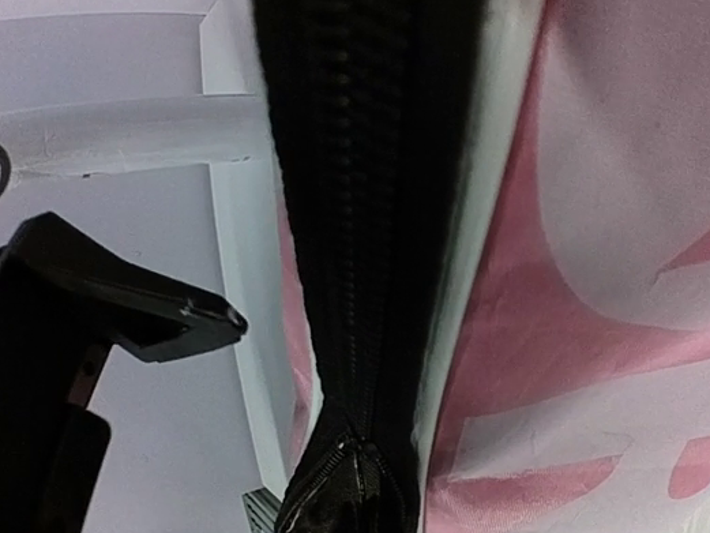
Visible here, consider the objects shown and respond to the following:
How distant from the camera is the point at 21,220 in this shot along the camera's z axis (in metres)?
0.492

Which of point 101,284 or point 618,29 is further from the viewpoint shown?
point 618,29

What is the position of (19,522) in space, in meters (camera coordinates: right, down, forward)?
(-0.108, 0.080, 0.107)

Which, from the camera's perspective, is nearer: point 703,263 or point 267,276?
point 703,263

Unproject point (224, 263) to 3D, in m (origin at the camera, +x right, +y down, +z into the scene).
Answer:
(-0.181, -0.004, 0.632)

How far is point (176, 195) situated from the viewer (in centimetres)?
60.9

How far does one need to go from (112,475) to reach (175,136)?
48.0 centimetres

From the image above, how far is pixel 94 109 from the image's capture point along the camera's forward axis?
33.0cm

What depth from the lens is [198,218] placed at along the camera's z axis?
62.6cm

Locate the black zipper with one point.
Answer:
(353,201)

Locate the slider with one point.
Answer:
(349, 443)

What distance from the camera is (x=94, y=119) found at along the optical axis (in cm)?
32.7

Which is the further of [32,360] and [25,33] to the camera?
[25,33]

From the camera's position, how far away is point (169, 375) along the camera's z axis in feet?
1.999

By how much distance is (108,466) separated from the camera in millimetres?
551

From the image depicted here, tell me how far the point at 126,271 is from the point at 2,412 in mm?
62

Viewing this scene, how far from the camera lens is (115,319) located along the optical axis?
0.129 m

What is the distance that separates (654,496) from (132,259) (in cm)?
60.9

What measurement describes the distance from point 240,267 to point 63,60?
384 mm
